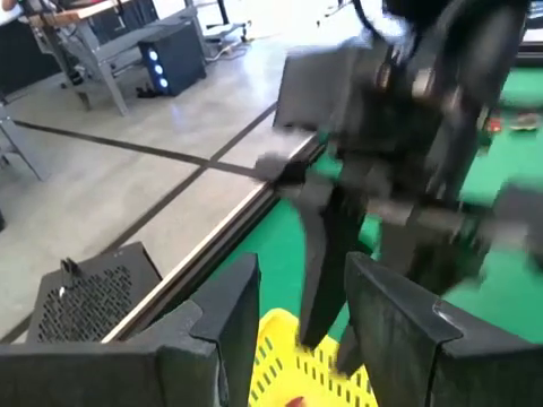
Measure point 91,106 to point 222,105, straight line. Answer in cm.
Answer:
It comes to 145.8 cm.
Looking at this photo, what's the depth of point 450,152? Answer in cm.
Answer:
It's roughly 16.0 cm from the lens.
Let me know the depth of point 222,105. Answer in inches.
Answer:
Its depth is about 107.3 in.
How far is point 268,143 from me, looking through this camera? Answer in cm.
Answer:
I'd estimate 215.9 cm.
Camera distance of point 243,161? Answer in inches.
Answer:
Around 80.8 in.
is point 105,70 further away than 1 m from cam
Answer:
yes
